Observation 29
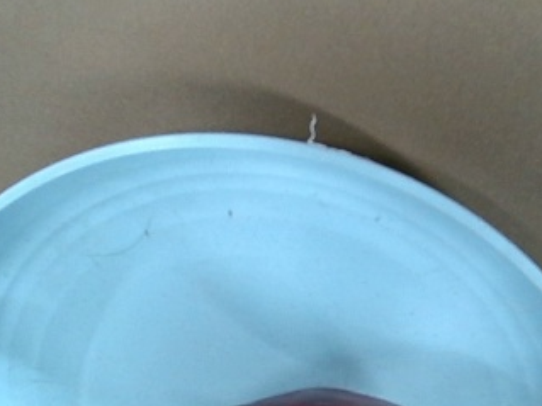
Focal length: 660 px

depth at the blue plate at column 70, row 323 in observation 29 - 19.1 cm
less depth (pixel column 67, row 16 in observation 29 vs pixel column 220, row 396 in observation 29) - pixel column 67, row 16 in observation 29
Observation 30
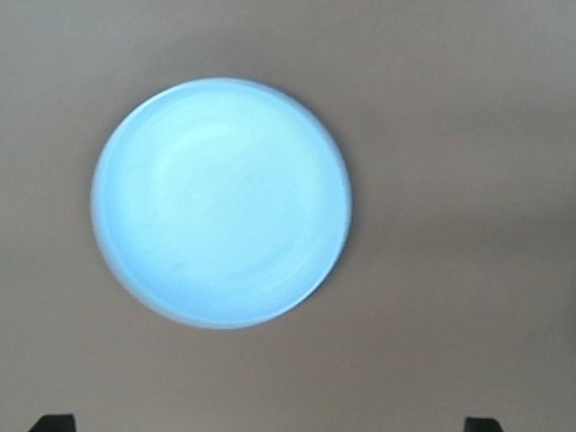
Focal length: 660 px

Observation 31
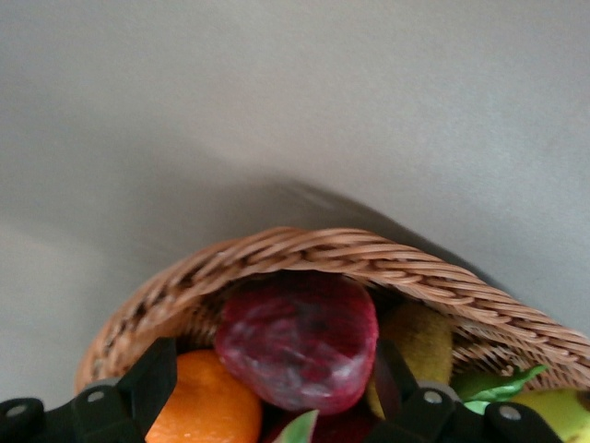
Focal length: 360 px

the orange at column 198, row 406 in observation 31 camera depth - 18.7 cm
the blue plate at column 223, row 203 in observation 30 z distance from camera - 53.8 cm
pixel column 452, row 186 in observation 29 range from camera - 16.3 cm
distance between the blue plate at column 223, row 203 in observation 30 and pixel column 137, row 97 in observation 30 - 10.9 cm
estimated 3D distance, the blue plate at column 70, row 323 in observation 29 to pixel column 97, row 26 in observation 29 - 8.2 cm
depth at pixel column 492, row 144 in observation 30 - 52.3 cm
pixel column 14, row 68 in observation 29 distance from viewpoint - 17.4 cm
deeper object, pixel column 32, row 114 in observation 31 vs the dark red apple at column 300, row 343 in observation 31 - pixel column 32, row 114 in observation 31
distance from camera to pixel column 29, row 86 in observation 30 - 52.5 cm
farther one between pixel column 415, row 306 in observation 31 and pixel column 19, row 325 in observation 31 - pixel column 19, row 325 in observation 31
